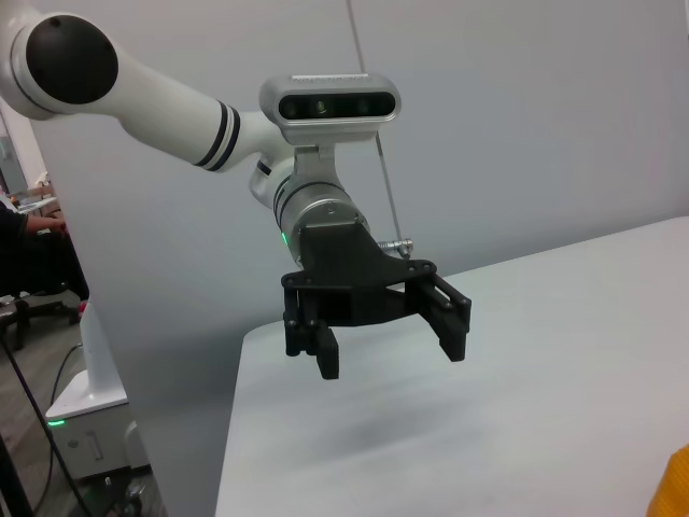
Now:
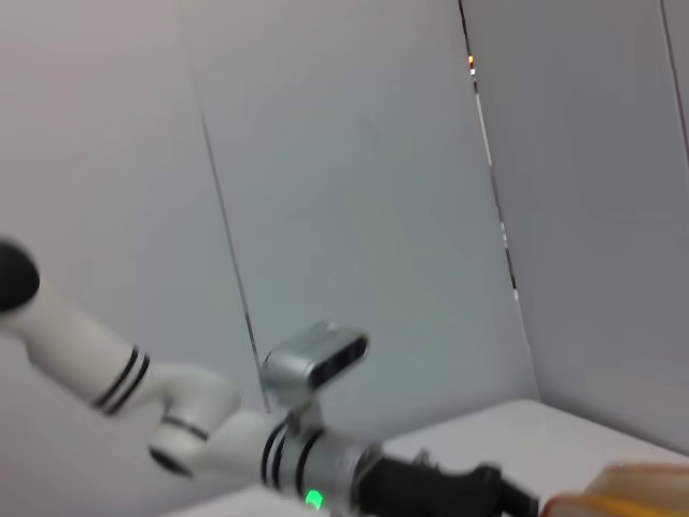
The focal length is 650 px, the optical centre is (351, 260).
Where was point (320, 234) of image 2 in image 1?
[459, 23]
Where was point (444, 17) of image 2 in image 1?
out of view
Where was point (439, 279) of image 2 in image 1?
[602, 78]
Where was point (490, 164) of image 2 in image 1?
out of view
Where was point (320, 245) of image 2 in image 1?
[458, 37]
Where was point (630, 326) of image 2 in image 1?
out of view
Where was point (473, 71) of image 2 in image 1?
out of view
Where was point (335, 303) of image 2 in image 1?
[474, 107]
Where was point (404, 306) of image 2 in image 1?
[556, 111]
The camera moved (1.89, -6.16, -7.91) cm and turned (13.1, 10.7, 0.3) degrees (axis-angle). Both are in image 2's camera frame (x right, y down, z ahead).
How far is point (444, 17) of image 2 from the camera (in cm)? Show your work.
Same point in image 1: out of view, so can't triangulate
Estimated depth: about 99.6 cm
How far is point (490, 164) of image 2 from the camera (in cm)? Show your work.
Same point in image 1: out of view, so can't triangulate
Estimated depth: about 102.5 cm
